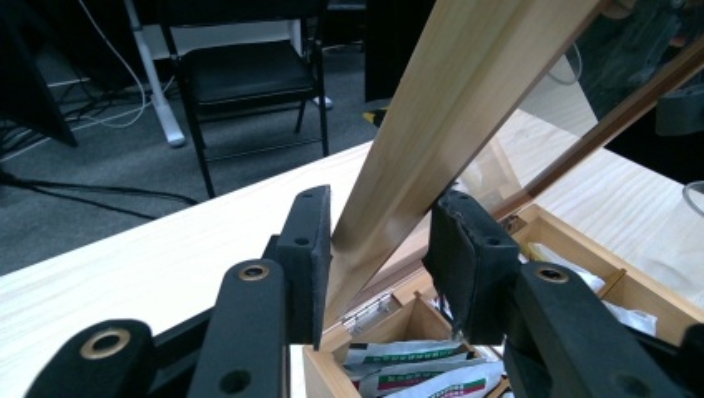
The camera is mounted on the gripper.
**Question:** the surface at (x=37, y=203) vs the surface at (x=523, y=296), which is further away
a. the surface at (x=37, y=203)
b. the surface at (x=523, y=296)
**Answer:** a

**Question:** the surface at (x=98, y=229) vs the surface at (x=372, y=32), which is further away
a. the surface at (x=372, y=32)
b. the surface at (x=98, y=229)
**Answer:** a

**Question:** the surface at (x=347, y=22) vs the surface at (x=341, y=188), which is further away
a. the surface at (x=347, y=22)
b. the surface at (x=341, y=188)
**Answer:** a

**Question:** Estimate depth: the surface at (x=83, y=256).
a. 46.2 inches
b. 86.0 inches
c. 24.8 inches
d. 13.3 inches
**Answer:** d

